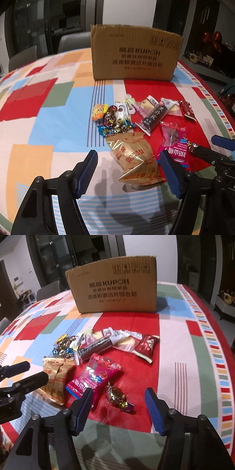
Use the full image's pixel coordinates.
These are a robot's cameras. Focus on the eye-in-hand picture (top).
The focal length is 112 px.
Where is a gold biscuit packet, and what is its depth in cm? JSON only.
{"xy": [139, 159], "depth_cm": 12.4}
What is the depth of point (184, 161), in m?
0.15
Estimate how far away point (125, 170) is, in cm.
12.4
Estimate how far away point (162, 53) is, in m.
0.24
